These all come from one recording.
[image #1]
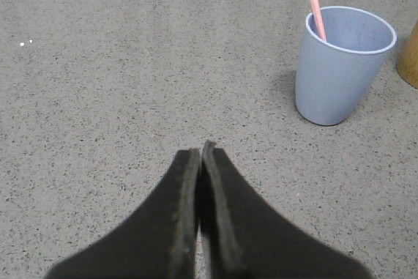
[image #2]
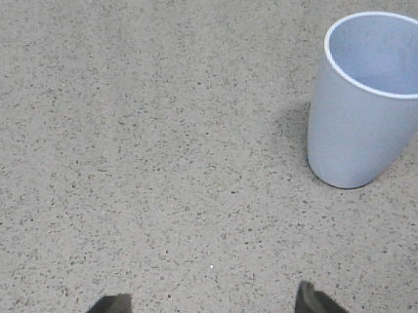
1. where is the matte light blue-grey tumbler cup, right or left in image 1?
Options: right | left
right
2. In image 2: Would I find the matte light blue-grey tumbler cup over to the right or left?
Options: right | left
right
